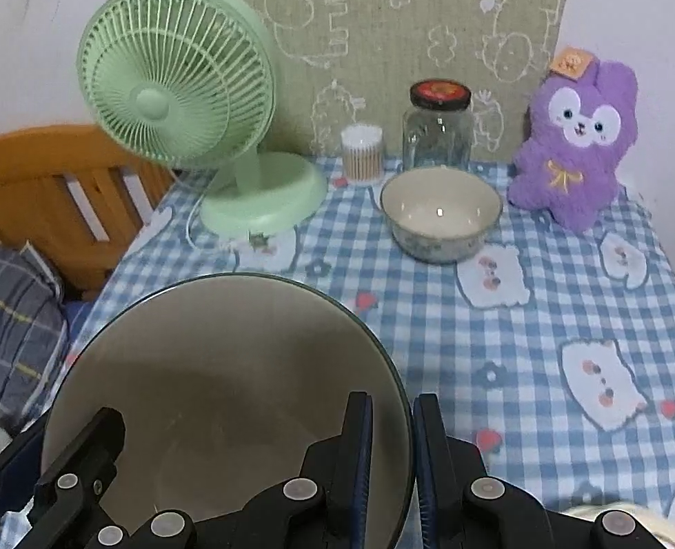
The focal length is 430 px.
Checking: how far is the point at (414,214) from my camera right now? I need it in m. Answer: 0.461
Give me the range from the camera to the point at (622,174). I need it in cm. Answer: 52.6
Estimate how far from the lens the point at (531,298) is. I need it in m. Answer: 0.406
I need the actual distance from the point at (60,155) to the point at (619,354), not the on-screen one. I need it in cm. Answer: 90.1
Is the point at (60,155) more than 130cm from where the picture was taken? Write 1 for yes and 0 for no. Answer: 0
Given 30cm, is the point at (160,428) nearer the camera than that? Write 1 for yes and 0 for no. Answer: 1
